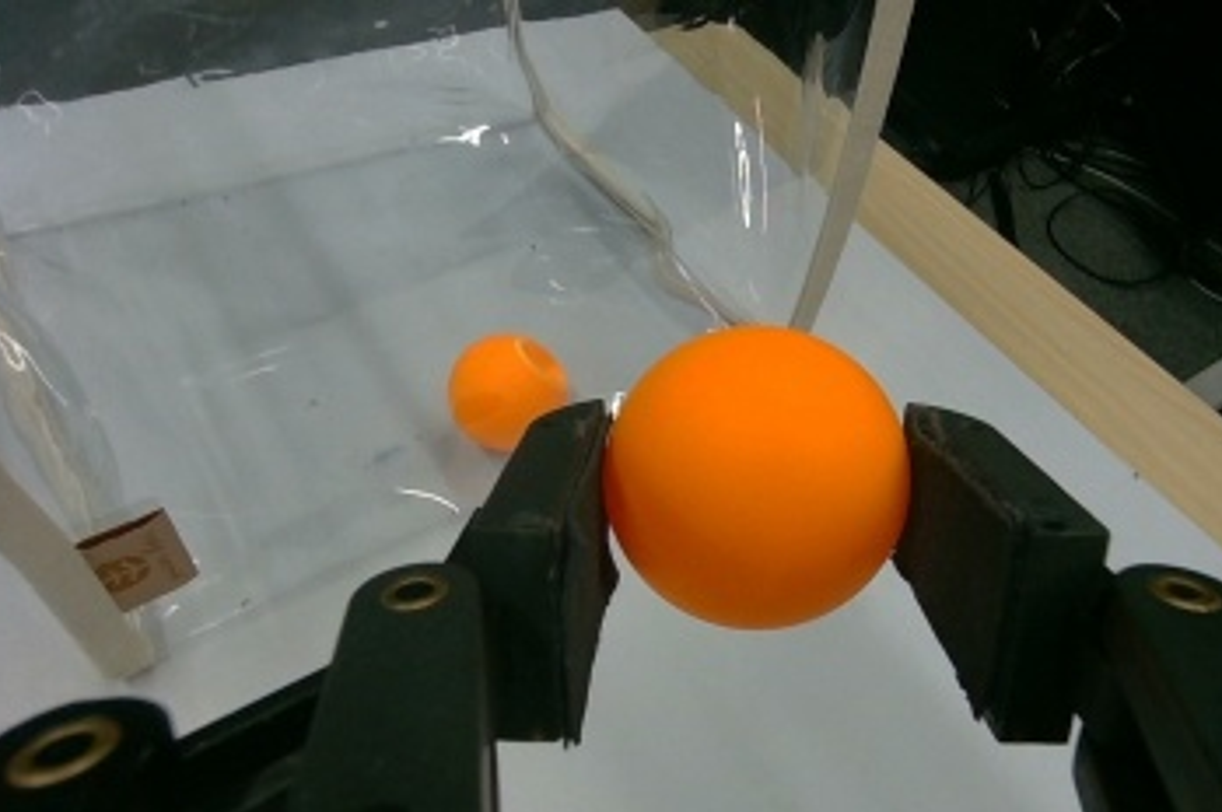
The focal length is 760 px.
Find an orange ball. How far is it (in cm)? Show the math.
Pixel: (509, 379)
Endpoints: (460, 423), (545, 350)
Apparent size = √((545 - 460)² + (423 - 350)²) = 112 px
True size ≈ 3.7 cm
Depth = focal length × true size / apparent size = 760 × 3.7 / 112 = 25.1 cm
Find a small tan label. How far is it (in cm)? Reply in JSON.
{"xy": [138, 558], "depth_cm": 18.1}
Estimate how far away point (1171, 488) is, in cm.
33.9
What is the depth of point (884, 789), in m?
0.23
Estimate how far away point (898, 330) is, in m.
0.34
